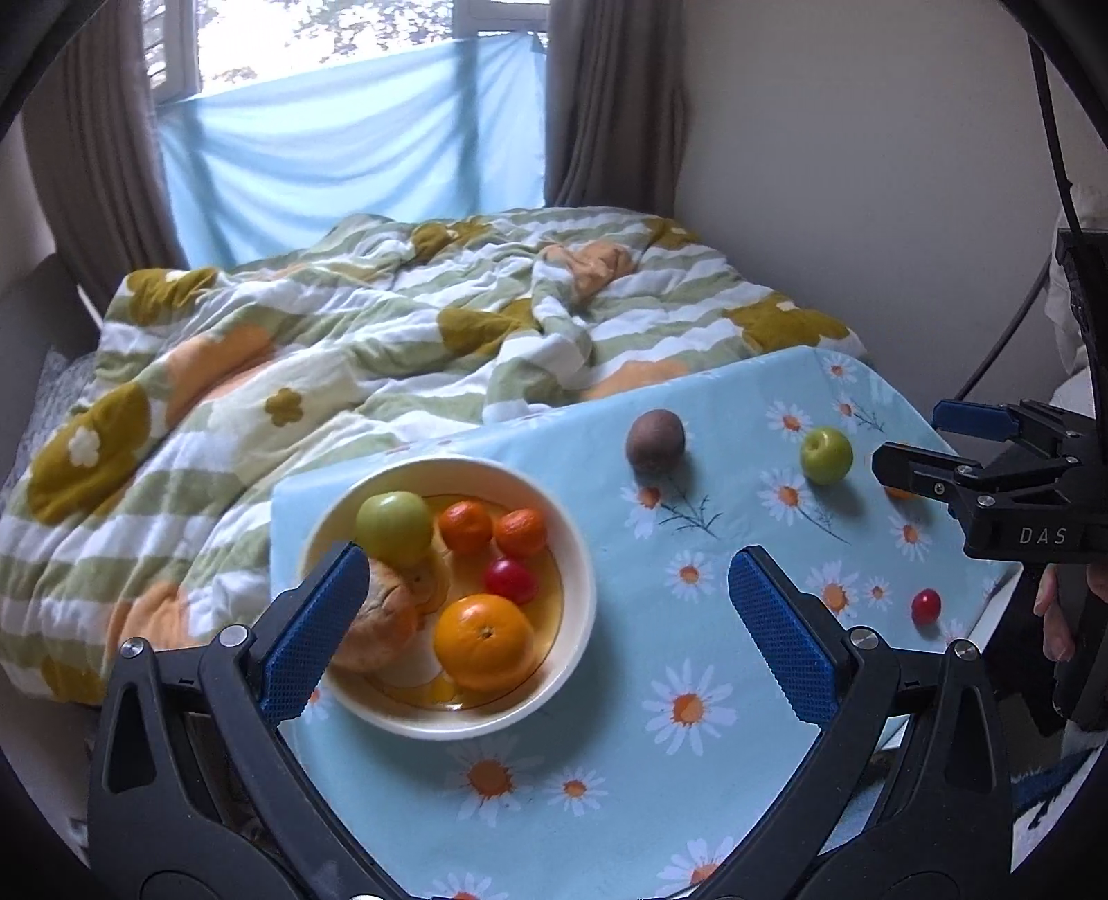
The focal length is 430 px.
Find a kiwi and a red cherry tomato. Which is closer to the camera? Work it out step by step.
Kiwi: at (655, 441), depth: about 33.8 cm
Red cherry tomato: at (511, 580), depth: about 25.7 cm
Depths: 25.7 < 33.8
Closer to the camera: red cherry tomato
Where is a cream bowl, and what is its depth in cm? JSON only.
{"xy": [574, 624], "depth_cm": 24.4}
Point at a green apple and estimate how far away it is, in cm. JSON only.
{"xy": [825, 453], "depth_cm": 32.4}
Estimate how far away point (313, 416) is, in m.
0.617
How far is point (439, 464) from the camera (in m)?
0.315
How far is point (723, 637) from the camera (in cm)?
25.9
